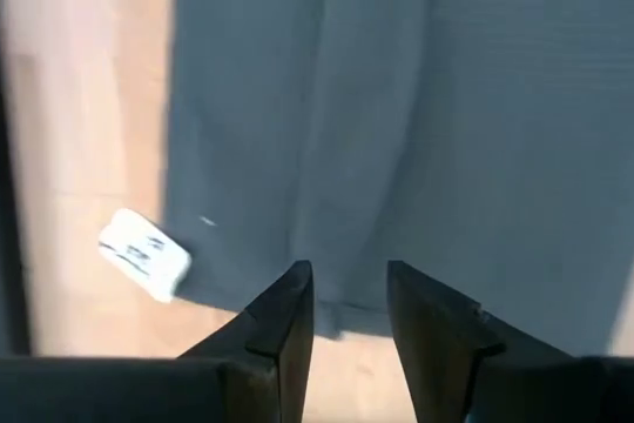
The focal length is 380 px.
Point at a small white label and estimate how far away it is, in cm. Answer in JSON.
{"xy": [144, 249], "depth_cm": 21.6}
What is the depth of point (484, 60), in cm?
18.3
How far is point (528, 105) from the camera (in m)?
0.18
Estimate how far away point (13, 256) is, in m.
0.22
